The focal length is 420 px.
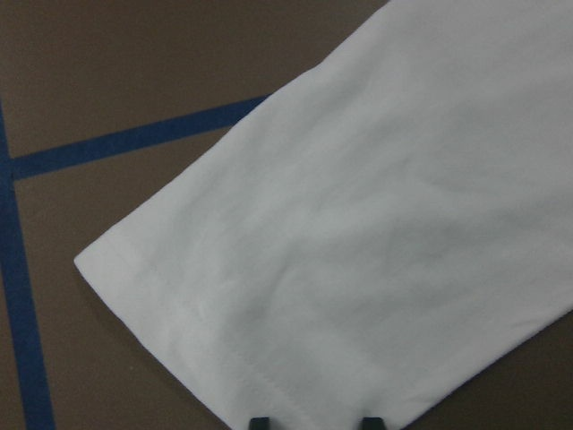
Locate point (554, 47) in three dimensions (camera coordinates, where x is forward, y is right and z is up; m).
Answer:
(0.190, 0.123, 0.078)

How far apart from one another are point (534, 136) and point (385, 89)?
0.220 ft

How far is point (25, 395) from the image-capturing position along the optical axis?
149mm

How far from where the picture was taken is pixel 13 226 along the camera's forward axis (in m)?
0.162

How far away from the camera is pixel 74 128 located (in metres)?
0.172

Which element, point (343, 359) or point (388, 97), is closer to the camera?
point (343, 359)

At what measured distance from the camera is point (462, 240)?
0.551ft

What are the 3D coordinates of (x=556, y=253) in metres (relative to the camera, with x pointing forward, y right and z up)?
(0.168, 0.109, -0.014)

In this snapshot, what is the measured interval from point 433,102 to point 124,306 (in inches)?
5.98

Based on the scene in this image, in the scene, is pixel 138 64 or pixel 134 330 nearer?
pixel 134 330

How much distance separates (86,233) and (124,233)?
15 millimetres

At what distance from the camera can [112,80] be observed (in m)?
0.178

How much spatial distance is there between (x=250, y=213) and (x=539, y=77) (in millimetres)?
143

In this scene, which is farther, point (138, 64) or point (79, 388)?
point (138, 64)

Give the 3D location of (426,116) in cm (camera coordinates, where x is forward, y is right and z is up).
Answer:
(17.9, 6.0, 4.3)

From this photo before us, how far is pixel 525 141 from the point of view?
17.8 centimetres

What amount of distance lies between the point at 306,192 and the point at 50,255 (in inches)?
4.04

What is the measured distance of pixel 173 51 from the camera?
0.182 metres

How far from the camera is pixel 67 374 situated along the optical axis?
0.151 m

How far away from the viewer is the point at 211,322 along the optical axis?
0.156m

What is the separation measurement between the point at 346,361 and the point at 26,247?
0.426ft
